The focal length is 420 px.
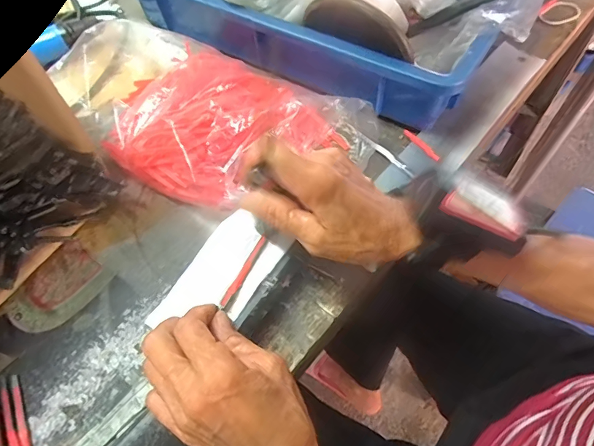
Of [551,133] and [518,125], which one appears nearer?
[551,133]

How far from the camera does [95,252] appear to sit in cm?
37.3

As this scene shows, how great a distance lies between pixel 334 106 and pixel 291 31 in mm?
90

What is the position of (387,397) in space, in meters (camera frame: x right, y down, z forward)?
(0.191, 0.367, 0.882)

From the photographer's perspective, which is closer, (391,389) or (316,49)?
(316,49)

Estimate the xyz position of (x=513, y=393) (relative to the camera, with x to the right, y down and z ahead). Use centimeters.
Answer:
(20.2, 15.8, 38.9)

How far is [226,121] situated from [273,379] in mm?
225

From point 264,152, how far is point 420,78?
0.19m

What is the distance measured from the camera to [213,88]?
0.39 meters

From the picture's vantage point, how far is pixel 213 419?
8.87 inches

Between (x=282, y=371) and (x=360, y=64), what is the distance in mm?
277

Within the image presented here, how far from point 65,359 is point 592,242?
1.289ft

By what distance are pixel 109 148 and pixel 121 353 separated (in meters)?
0.20

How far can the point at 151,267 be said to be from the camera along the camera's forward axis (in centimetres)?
36.5

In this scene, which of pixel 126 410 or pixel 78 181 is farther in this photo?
pixel 78 181

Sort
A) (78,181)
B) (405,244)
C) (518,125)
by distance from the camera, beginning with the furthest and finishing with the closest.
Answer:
(518,125), (78,181), (405,244)

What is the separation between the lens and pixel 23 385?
0.32 m

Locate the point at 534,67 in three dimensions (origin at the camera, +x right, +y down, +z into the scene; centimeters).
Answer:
(27.2, -17.8, 47.8)

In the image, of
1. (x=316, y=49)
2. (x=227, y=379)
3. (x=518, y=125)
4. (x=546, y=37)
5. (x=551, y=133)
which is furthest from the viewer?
(x=518, y=125)

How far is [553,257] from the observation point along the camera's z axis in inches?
10.74

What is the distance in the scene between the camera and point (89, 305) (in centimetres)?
34.9

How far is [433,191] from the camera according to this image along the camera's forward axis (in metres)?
0.23

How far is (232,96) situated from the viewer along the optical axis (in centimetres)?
38.9
